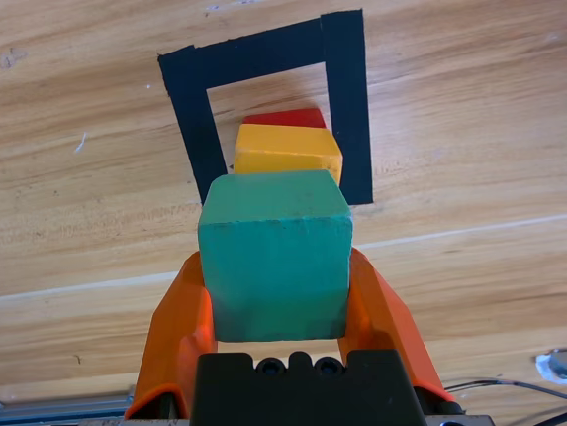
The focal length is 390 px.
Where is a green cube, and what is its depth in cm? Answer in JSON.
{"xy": [274, 252], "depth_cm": 10.3}
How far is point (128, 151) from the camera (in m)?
0.22
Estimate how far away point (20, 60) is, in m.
0.20
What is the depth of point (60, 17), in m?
0.19
